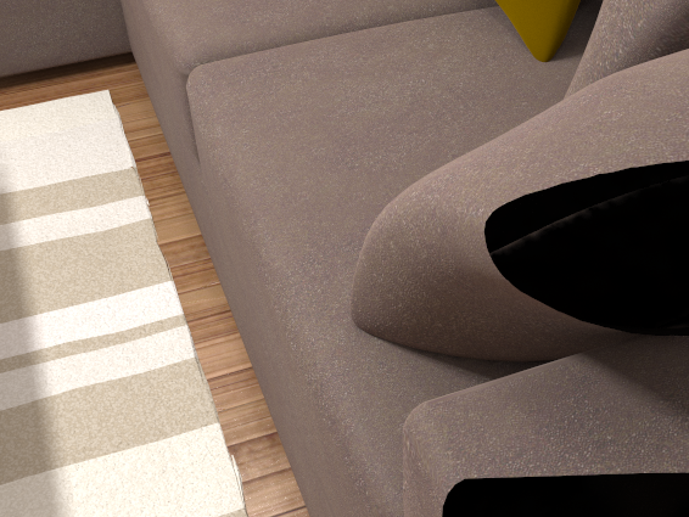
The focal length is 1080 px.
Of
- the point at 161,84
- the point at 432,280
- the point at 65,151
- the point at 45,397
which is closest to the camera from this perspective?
the point at 432,280

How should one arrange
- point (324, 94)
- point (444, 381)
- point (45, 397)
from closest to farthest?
point (444, 381), point (324, 94), point (45, 397)

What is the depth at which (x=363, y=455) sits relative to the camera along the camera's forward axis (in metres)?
1.17

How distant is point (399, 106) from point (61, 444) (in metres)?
0.85

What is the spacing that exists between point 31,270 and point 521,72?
1.15 meters

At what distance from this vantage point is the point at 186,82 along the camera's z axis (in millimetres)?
1882

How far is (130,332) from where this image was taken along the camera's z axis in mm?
2132

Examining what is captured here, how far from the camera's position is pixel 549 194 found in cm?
136

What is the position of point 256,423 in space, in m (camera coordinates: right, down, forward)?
(-0.15, 0.29, 1.93)

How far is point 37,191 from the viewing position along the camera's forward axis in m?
2.51

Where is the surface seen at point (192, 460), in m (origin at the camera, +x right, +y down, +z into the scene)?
(-0.26, 0.35, 1.88)

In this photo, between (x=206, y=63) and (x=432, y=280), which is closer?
(x=432, y=280)

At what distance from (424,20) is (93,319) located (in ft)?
2.87

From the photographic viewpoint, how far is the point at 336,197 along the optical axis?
4.89ft

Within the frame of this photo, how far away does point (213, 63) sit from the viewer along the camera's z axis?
182 cm

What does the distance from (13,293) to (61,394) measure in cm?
33

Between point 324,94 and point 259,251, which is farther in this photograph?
point 324,94

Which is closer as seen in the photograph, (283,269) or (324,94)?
(283,269)

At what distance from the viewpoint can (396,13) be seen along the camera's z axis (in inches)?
75.9

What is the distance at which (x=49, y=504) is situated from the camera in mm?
1823

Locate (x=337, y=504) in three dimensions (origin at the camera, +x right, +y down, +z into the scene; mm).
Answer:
(-7, 297, 1314)

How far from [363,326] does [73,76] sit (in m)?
1.88

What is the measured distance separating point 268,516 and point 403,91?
28.3 inches
